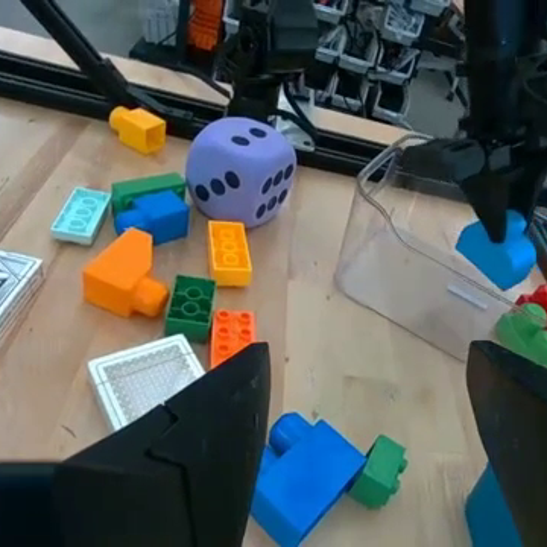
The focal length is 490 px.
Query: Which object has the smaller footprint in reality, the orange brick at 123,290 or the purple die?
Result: the orange brick
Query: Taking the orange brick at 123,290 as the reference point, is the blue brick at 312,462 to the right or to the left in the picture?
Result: right
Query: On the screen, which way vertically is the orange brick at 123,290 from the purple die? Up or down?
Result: down
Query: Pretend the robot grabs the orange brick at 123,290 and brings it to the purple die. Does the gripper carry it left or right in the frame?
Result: right
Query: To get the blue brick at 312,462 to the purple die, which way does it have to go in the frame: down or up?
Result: up
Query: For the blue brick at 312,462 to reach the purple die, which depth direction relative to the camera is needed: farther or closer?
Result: farther
